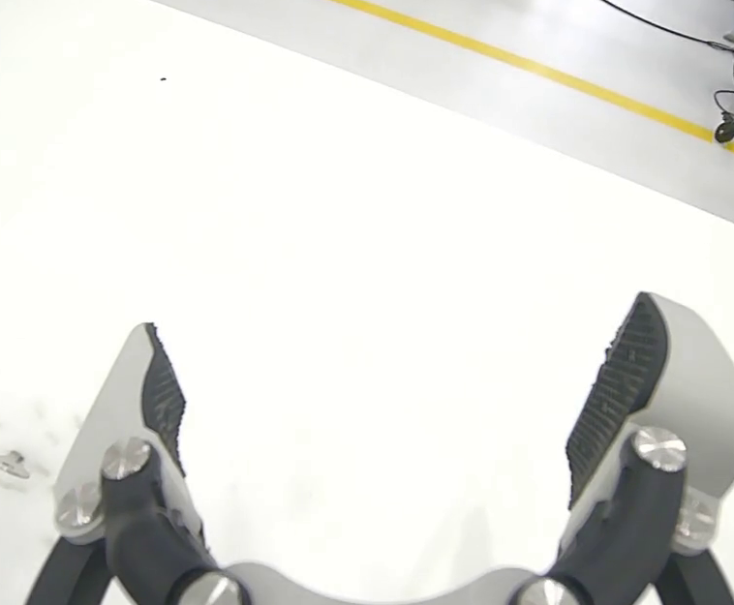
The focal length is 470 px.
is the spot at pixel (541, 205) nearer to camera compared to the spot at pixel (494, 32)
Yes.
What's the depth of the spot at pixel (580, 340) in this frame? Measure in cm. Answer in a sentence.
In camera coordinates, the spot at pixel (580, 340) has a depth of 28.7 centimetres.
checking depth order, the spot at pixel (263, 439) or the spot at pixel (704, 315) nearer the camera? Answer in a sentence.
The nearer to the camera, of the spot at pixel (263, 439) and the spot at pixel (704, 315), is the spot at pixel (263, 439).
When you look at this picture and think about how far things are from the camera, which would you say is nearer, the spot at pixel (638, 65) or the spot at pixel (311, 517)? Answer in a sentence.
Depth-wise, of the spot at pixel (638, 65) and the spot at pixel (311, 517), the nearer is the spot at pixel (311, 517).
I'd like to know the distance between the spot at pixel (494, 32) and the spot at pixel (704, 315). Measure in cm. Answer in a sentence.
Taking depth into account, the spot at pixel (494, 32) and the spot at pixel (704, 315) are 208.7 centimetres apart.
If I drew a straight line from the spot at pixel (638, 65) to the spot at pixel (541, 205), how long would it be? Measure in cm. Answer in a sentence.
Taking depth into account, the spot at pixel (638, 65) and the spot at pixel (541, 205) are 219.7 centimetres apart.
